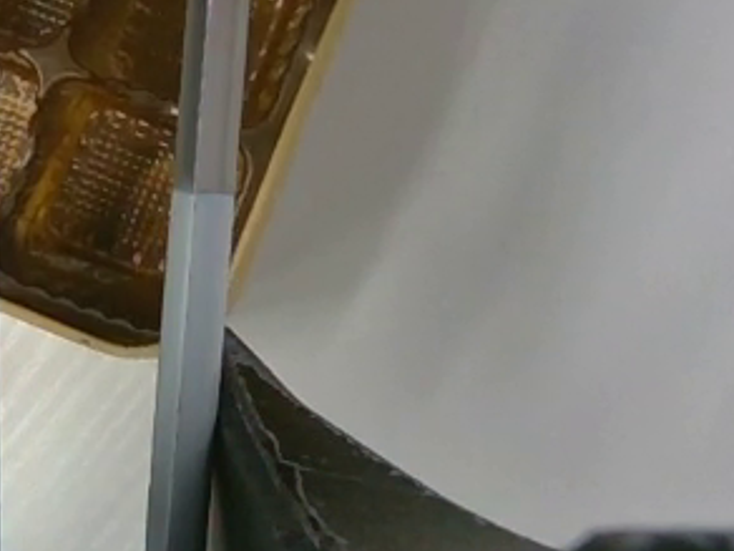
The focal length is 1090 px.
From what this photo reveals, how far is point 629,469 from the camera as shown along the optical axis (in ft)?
0.888

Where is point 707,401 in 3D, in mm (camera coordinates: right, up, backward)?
(73, -28, -272)

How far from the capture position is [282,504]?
0.280ft

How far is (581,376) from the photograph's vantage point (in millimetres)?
269

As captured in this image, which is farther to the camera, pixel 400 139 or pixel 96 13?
pixel 400 139

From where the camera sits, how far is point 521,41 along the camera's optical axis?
0.264 meters

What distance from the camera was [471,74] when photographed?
26.3cm

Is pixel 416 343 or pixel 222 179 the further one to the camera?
pixel 416 343

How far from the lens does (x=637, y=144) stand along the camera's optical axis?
0.878ft

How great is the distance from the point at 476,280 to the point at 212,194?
16.5 cm

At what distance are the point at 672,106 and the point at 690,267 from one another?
0.037 metres

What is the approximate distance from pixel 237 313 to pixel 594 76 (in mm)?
98

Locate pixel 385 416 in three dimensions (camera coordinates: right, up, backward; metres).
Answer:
(0.003, -0.033, -0.265)

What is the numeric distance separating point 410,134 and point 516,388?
63 mm

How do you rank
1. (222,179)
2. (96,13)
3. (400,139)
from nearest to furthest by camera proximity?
(222,179) → (96,13) → (400,139)

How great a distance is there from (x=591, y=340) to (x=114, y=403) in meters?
0.111

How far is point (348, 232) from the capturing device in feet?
0.859

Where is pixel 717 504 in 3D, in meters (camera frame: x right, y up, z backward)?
(0.075, -0.051, -0.273)

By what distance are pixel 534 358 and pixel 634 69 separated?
0.070 metres

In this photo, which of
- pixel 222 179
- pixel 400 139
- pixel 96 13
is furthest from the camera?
pixel 400 139

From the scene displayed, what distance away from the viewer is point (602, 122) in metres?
0.267

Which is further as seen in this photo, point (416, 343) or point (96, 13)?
point (416, 343)

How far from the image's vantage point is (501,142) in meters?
0.264
